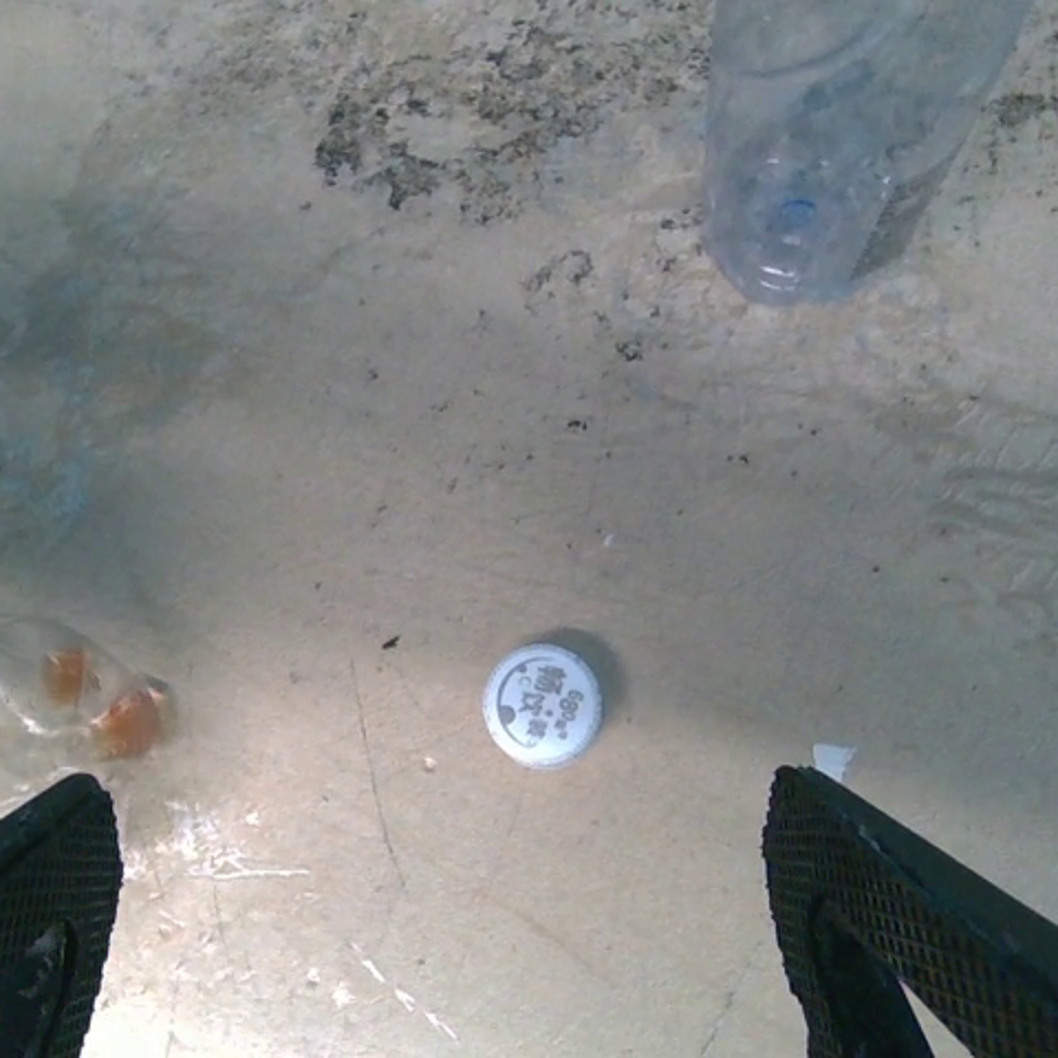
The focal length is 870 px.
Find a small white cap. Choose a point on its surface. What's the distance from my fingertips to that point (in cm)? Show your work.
Where the fingertips would meet: at (441, 818), depth ≈ 9.6 cm
Small white cap: at (543, 704), depth ≈ 21.0 cm
Ahead = object depth − fingertip depth = 21.0 − 9.6 = 11.4 cm
Right of the fingertips ≈ 2.7 cm
Down from the fingertips ≈ 1.1 cm
Distance = √(ahead² + right² + down²) = √(11.4² + 2.7² + 1.1²) = 11.8 cm
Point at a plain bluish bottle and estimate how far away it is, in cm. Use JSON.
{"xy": [840, 100], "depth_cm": 16.0}
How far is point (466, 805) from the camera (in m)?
0.221
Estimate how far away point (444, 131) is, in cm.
27.4
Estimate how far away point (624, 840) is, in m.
0.211
